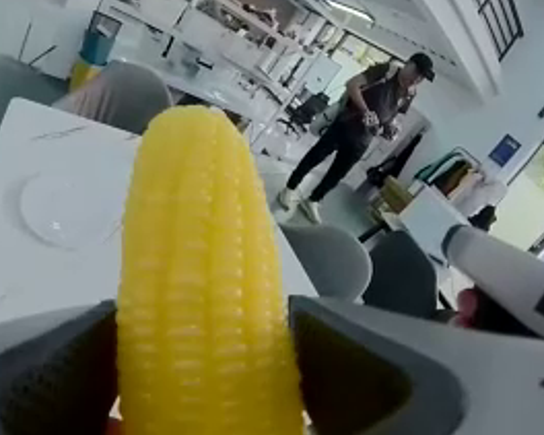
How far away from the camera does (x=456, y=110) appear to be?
4.726 metres

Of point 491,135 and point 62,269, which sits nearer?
point 62,269

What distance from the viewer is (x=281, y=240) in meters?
0.824

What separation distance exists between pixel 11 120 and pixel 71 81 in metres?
1.726

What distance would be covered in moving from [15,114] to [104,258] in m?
0.363

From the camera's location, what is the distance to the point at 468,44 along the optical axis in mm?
3357

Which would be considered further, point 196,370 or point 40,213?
point 40,213

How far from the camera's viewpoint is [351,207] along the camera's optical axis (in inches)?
167.61

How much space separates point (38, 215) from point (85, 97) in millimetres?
632

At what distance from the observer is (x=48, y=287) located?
33.8 centimetres

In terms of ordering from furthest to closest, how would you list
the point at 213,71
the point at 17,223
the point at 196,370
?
the point at 213,71 > the point at 17,223 > the point at 196,370

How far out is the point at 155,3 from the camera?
1.778 meters

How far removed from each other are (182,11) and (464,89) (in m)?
4.722

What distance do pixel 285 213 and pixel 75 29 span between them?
7.590 feet

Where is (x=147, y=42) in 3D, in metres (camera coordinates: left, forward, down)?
(1.032, 2.220, -1.486)

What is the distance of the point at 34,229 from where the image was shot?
14.20 inches

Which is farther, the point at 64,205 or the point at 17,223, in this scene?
the point at 64,205

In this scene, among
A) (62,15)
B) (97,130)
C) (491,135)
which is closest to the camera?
(97,130)

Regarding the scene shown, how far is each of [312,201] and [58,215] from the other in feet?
9.420

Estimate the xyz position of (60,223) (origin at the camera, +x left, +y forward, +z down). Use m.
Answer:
(0.311, 0.403, 0.022)

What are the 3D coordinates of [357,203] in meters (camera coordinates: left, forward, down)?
(-1.235, 4.591, -0.187)

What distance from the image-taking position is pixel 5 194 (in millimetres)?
358

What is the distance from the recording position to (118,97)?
90.3 cm
